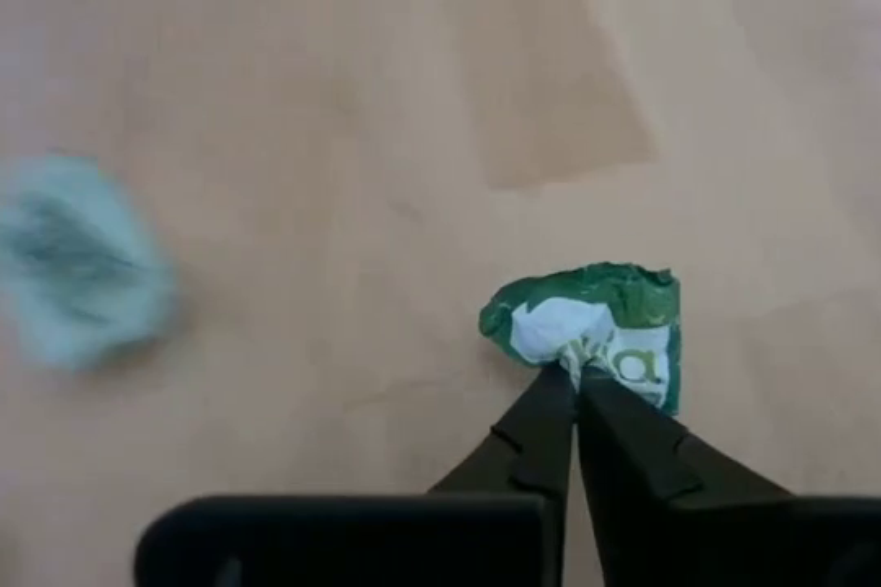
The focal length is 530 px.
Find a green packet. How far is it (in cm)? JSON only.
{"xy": [589, 317], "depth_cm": 10.9}
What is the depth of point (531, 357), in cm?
10.8
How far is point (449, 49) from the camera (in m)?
0.164
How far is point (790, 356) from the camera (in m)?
0.130
